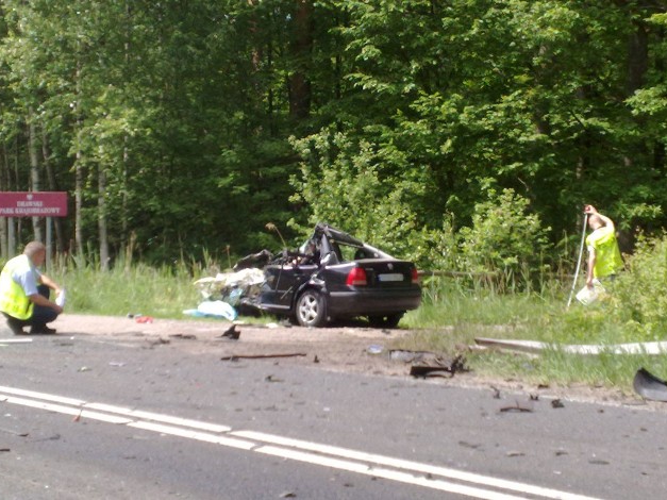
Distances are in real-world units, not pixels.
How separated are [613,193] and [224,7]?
43.6 ft

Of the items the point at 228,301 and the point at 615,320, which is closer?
the point at 615,320

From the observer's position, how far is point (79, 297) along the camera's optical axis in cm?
1938

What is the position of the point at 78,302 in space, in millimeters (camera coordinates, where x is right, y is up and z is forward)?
(-4665, -962, 19227)

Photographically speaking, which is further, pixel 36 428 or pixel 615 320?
pixel 615 320

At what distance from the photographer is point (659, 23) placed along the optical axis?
2436 cm

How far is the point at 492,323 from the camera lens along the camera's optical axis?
15.2 metres

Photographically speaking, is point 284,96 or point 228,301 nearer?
point 228,301

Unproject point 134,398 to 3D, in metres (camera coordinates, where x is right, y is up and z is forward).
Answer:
(-1.71, -1.27, 9.02)

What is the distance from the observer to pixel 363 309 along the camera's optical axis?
16344 millimetres

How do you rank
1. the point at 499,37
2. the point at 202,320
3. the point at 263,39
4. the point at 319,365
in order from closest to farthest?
the point at 319,365 → the point at 202,320 → the point at 499,37 → the point at 263,39

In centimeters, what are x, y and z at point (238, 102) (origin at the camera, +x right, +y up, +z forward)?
(-297, 462, 3303)

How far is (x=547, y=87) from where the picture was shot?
27.1 m

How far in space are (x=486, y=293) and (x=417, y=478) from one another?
38.2ft

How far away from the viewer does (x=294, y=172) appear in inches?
1250

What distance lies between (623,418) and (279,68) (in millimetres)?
25777

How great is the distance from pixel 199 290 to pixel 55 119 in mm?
14472

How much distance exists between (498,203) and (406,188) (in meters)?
2.29

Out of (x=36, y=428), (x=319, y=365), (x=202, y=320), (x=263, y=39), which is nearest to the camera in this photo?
(x=36, y=428)

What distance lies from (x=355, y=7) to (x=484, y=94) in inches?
168

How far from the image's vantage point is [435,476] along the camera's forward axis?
20.7 ft

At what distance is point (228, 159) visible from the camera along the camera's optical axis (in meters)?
31.0

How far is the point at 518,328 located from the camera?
44.0 feet
